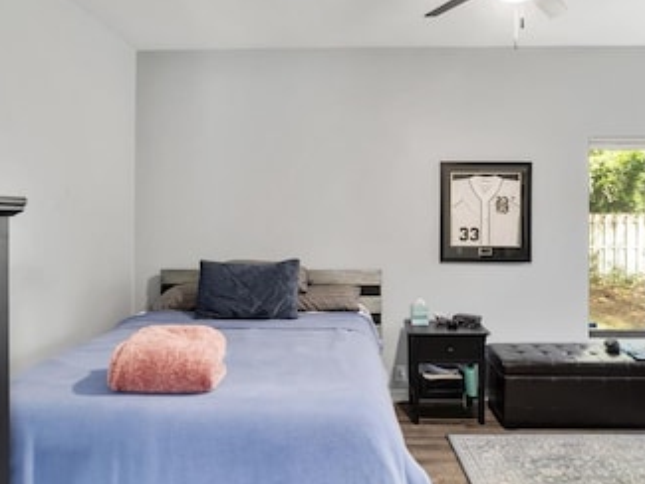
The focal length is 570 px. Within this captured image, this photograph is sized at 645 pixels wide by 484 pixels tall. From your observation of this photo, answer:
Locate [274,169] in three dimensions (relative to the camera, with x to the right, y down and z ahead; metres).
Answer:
(-0.35, -0.55, 4.26)

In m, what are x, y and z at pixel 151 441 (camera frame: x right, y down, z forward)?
(-0.51, 0.60, 1.79)

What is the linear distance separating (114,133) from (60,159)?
73 centimetres

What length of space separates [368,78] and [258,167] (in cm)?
105

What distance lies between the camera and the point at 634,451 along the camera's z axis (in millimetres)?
3223

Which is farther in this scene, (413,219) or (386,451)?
(413,219)

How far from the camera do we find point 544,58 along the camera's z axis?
4131 mm

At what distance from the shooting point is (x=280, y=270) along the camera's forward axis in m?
3.78

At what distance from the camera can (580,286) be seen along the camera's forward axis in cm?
422

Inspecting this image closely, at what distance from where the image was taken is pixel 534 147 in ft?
13.7

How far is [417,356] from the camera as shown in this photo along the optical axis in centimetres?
380

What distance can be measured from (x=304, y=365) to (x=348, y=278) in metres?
1.79

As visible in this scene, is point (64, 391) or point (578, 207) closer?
point (64, 391)

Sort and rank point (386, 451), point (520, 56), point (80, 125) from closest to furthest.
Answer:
point (386, 451)
point (80, 125)
point (520, 56)

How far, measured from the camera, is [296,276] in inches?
150

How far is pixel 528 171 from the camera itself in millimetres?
4173

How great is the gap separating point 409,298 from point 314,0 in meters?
2.19

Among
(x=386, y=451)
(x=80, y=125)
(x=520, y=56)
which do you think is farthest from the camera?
(x=520, y=56)

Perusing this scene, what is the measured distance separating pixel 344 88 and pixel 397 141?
57 cm

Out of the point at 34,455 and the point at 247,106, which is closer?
the point at 34,455

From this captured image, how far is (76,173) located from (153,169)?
0.91 meters

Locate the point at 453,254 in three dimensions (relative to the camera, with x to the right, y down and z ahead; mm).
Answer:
(980, 87, 4217)

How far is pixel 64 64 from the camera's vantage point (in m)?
3.26
